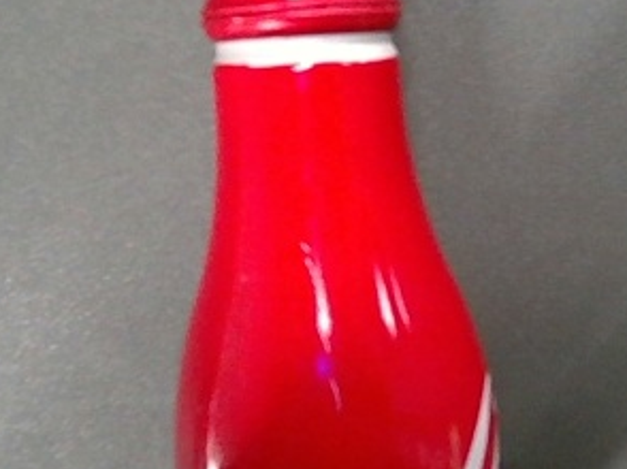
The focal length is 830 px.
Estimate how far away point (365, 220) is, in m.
0.107
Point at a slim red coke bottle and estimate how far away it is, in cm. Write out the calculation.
Location: (335, 416)
Edge pixels: (193, 320), (470, 320)
Size in the image = 470 - 193 = 277 px
Actual size: about 3.8 cm
Distance = focal length * actual size / size in the image = 830 * 3.8 / 277 = 11.4 cm
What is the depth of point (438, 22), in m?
0.139
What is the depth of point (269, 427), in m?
0.106
